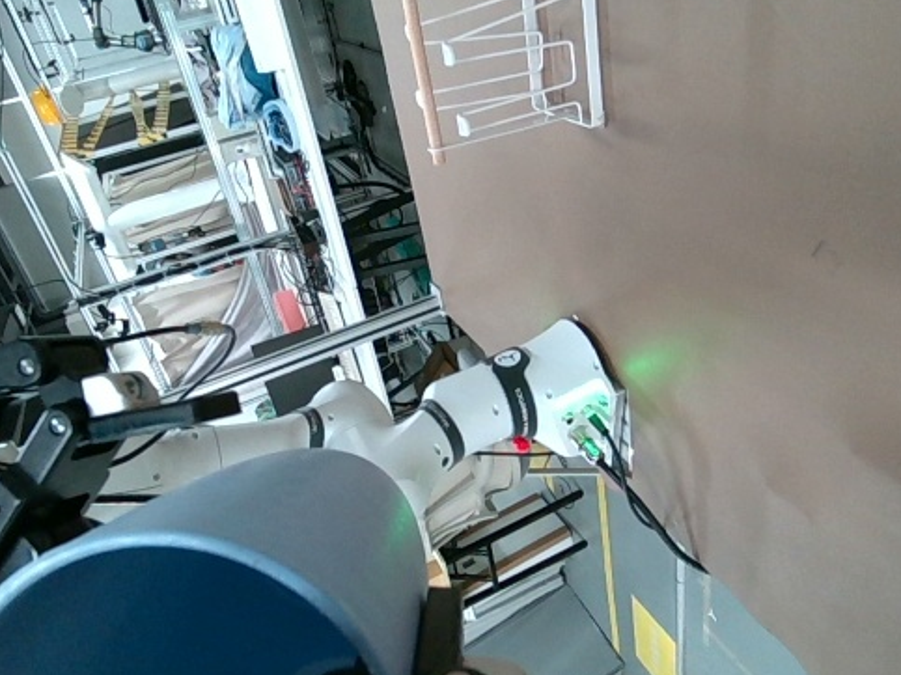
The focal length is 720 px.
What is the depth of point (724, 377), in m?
0.771
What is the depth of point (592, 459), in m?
1.064
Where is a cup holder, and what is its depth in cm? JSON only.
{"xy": [502, 40], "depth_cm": 92.0}
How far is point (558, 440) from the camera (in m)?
1.062
